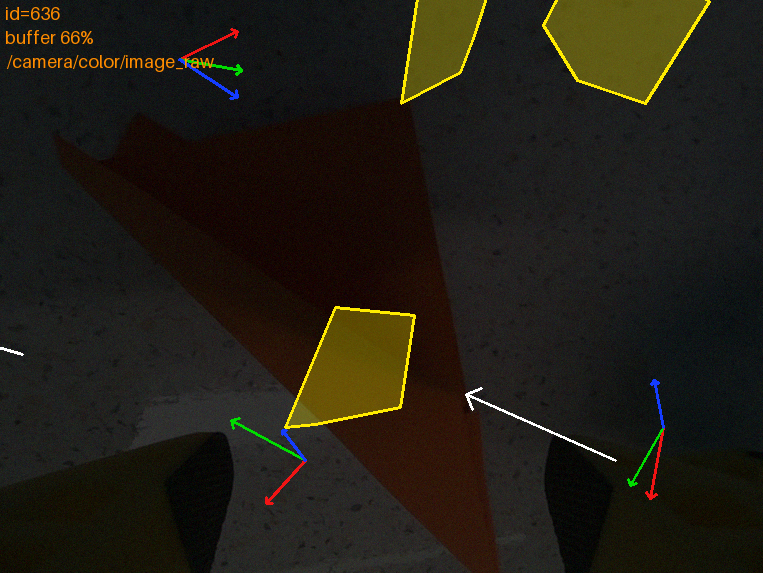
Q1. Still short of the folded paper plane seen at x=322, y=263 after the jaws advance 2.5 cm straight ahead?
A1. yes

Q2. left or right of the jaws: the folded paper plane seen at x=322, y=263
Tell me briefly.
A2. Hmm, left.

